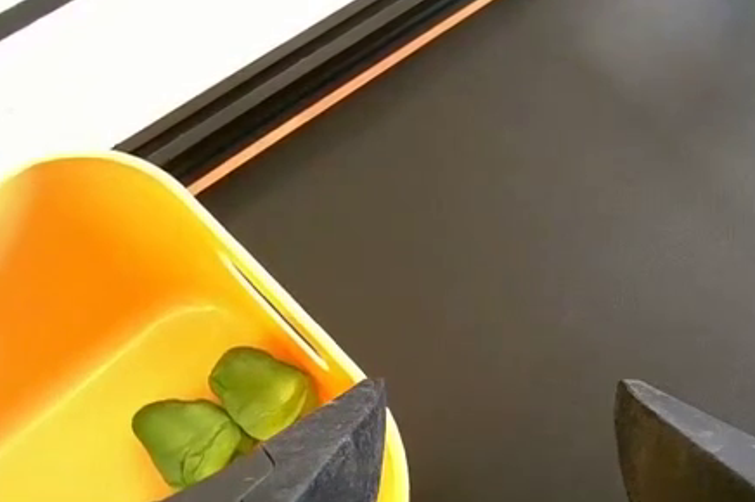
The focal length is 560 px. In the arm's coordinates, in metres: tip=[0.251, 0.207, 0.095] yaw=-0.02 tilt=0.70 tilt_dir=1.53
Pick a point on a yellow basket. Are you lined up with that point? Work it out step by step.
Yellow basket: at (78, 293)
Going straight down, the gripper lands at: (475, 457)
Error right in the image ≈ -0.137 m
Error up in the image ≈ 0.051 m
Image right, in the arm's axes = (cos(yaw), sin(yaw)) = (cos(-0.02), sin(-0.02)) = (1.000, -0.020)
Image up, in the arm's axes = (-sin(yaw), cos(yaw)) = (0.020, 1.000)
Move = error right × image right + error up × image up = -0.137 × (1.000, -0.020) + 0.051 × (0.020, 1.000) = (-0.136, 0.054) m
Goal = tip + move = (0.251, 0.207) + (-0.136, 0.054) = (0.115, 0.261) m
Distance to move = √((-0.136)² + 0.054²) = 0.146 m
Lined up (within 0.02 m)? 0.146 ≥ 0.02, so no
